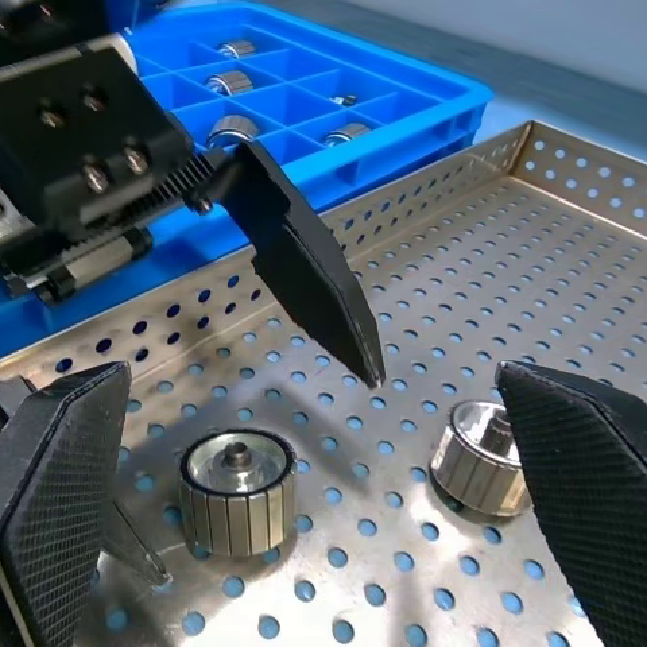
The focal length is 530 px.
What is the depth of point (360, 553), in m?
0.171
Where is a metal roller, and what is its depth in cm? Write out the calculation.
Location: (237, 475)
Edges: (238, 430), (238, 556)
Span in the image = 556 - 430 = 126 px
Physical span ≈ 3.7 cm
Depth = focal length * physical span / span in the image = 530 * 3.7 / 126 = 15.6 cm
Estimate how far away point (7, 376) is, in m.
0.158
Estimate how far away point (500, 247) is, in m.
0.311
